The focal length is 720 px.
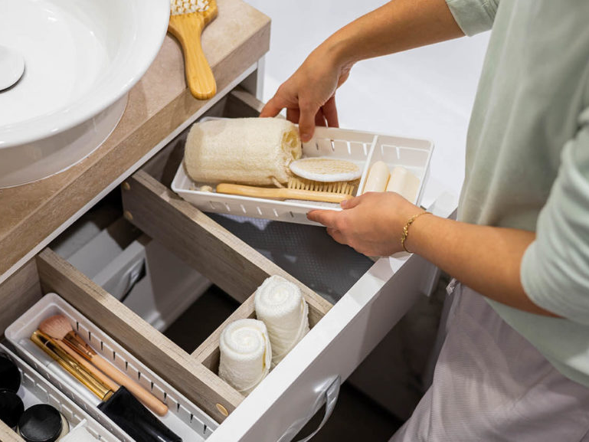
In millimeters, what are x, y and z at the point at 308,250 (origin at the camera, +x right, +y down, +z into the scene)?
(22, 47, 1159)

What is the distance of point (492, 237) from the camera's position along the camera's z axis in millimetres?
675

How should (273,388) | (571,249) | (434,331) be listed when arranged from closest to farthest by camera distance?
(571,249), (273,388), (434,331)

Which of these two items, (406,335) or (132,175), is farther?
(406,335)

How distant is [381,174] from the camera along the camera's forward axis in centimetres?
99

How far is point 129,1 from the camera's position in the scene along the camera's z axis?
85cm

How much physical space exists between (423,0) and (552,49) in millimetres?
345

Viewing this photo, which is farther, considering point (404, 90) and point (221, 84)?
point (404, 90)

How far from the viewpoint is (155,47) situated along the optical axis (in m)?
0.80

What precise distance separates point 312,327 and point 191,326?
745mm

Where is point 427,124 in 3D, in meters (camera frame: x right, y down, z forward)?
(0.33, -0.24, 1.79)

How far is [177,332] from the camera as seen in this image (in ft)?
5.51

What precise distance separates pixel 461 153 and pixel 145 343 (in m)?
1.02

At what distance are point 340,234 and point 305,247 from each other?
247mm

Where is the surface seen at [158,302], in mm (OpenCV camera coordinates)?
(-299, 179, 1565)

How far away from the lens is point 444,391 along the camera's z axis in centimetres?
95

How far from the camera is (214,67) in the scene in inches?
39.1

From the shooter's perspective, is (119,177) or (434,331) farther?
(434,331)

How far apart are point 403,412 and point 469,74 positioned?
2.82 ft

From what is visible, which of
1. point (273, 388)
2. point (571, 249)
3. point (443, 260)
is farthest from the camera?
point (273, 388)

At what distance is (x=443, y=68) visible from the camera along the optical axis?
1855 mm

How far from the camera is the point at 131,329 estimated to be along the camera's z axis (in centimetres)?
92

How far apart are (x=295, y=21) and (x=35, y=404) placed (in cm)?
118
